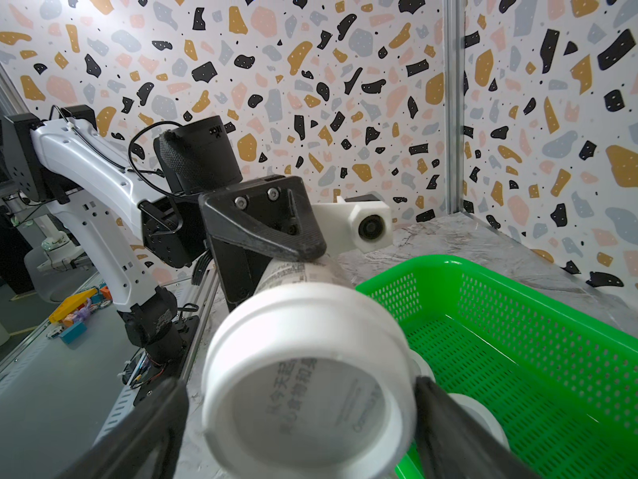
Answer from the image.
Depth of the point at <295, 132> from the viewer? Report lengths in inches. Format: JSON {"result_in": 27.6}
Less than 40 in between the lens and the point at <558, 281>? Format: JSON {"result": true}
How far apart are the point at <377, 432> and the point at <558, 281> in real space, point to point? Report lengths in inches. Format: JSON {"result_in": 22.7}
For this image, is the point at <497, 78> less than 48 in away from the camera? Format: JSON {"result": true}
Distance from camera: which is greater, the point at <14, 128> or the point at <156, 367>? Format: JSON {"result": "point at <156, 367>"}
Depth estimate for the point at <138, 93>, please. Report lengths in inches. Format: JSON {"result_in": 24.2}
